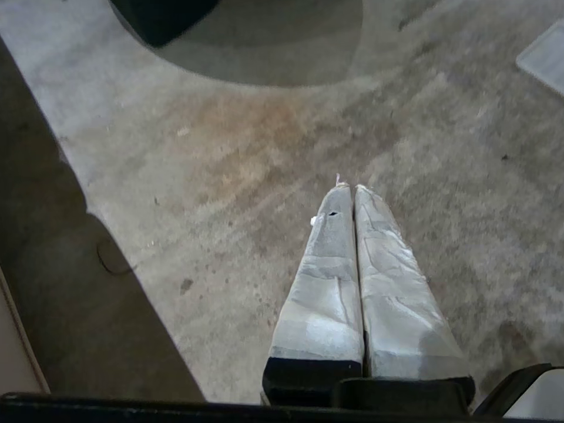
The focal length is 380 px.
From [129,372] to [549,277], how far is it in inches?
30.14

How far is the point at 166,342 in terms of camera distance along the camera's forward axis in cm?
68.7

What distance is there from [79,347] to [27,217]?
308 millimetres

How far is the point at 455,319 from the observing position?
64.0 centimetres

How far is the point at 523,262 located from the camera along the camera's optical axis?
26.11 inches

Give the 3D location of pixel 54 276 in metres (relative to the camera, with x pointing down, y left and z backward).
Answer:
(0.125, 0.436, -0.764)

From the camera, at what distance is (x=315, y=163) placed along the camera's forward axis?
79.6 cm

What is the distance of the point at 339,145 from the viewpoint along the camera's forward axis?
2.651 ft

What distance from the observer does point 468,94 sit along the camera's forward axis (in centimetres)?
82.3

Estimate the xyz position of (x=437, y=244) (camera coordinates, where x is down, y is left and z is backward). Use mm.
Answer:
(62, -295, -697)

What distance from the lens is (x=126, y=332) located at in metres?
0.702

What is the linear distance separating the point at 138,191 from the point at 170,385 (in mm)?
391

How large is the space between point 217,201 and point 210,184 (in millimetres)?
46

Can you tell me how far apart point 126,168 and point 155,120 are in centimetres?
13.0

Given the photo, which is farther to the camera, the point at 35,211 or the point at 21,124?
the point at 21,124

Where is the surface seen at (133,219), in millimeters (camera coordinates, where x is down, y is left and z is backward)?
(17, 300, -794)

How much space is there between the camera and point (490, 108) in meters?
0.802

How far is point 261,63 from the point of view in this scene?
92.6 cm

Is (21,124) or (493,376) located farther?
(21,124)

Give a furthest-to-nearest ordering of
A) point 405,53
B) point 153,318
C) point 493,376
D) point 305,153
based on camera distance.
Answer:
point 405,53 → point 305,153 → point 153,318 → point 493,376

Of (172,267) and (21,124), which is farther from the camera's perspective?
(21,124)

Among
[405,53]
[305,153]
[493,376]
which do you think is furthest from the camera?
[405,53]

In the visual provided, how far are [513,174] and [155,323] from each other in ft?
2.466
